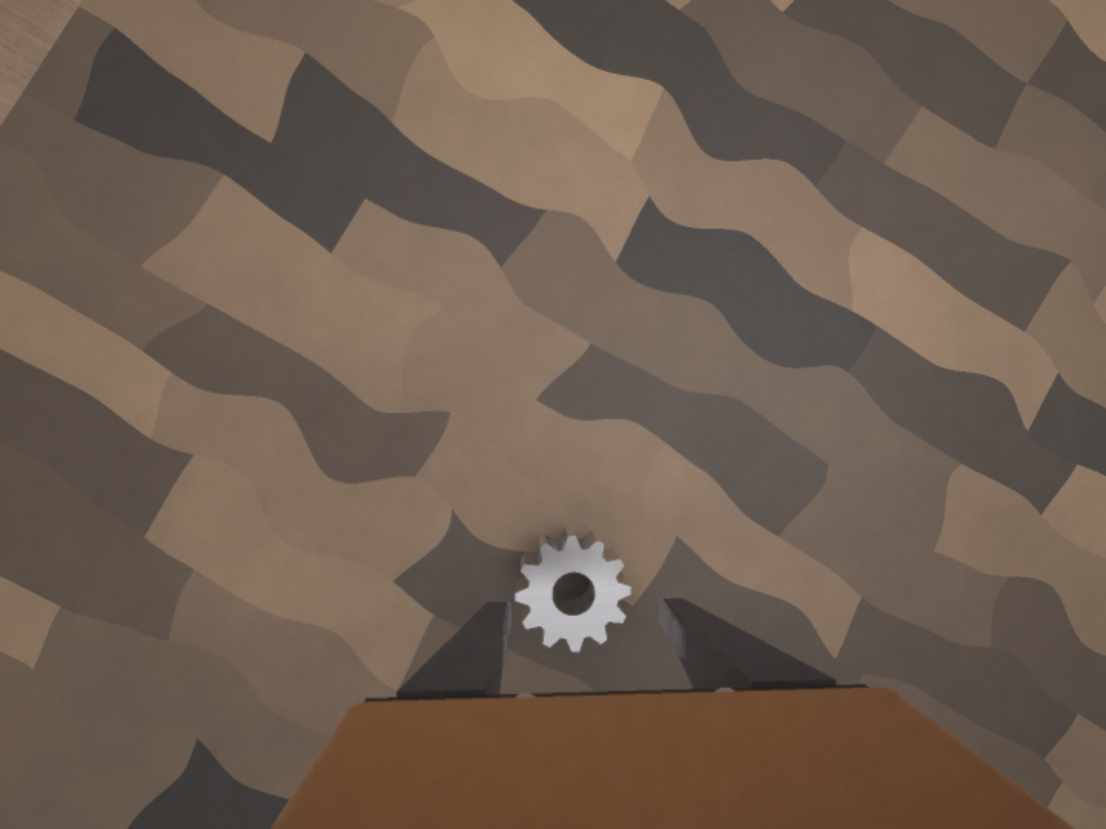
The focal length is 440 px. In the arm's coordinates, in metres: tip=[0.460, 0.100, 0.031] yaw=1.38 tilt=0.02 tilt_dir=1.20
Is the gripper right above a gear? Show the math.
Gear: pixel (581, 608)
Where the gripper would land: (578, 589)
Offset right in the image ≈ 0.001 m
Offset up in the image ≈ -0.003 m
Image right, in the arm's axes = (cos(yaw), sin(yaw)) = (cos(1.38), sin(1.38)) = (0.190, 0.982)
Image up, in the arm's axes = (-sin(yaw), cos(yaw)) = (-0.982, 0.190)
Move = offset right × image right + offset up × image up = 0.001 × (0.190, 0.982) + (-0.003) × (-0.982, 0.190) = (0.003, 0.000) m
Goal = tip + move = (0.460, 0.100) + (0.003, 0.000) = (0.463, 0.100) m
Distance to move = √(0.003² + 0.000²) = 0.003 m
Lined up (within 0.02 m)? 0.003 < 0.02, so yes
